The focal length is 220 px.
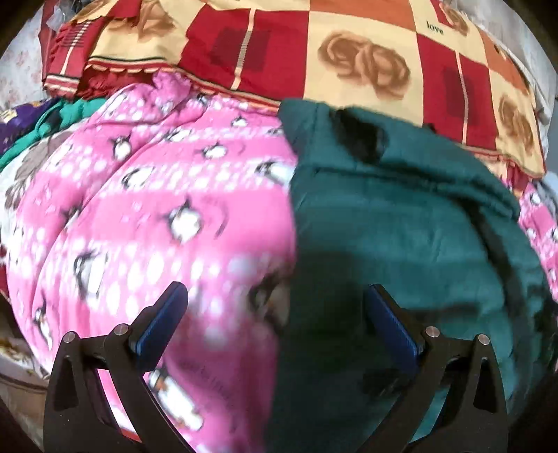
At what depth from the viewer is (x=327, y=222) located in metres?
0.152

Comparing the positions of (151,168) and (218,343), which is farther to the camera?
(151,168)

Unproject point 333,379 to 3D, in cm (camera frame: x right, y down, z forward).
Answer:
(3.0, 7.8, 8.9)

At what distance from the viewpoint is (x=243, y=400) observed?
0.309 feet

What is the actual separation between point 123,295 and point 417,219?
0.252 meters

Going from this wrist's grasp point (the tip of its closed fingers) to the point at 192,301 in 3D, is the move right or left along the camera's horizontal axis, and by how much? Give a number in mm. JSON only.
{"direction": "left", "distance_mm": 55}

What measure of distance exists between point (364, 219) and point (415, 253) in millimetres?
49

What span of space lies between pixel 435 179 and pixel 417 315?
0.154 metres

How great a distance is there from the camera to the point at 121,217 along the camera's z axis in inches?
7.25

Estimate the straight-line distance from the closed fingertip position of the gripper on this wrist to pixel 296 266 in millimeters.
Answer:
19

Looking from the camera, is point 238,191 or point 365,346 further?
point 238,191

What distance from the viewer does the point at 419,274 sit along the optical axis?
12.6 centimetres

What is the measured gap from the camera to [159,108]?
306 millimetres

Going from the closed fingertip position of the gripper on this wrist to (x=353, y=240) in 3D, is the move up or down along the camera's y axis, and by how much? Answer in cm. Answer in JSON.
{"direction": "up", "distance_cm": 2.6}

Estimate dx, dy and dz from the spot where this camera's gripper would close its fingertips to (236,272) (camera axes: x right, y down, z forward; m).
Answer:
(-0.027, -0.005, 0.012)

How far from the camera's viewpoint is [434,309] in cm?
10.8

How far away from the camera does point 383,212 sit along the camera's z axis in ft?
0.527

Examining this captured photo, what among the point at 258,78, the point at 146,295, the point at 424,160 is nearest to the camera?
the point at 146,295

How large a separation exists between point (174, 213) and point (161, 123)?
0.253 meters

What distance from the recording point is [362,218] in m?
0.155

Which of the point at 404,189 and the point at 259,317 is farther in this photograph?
the point at 404,189

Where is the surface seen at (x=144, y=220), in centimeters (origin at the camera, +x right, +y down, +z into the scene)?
(-12.6, -0.7, 17.9)

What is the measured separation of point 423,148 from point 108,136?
42.7 cm

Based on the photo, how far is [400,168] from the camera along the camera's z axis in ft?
0.587

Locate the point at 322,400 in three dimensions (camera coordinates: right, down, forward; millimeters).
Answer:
(24, 87, 82)

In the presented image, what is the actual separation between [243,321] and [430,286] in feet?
0.424

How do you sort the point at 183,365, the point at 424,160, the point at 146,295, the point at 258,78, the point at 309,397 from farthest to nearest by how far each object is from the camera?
the point at 258,78
the point at 424,160
the point at 146,295
the point at 183,365
the point at 309,397
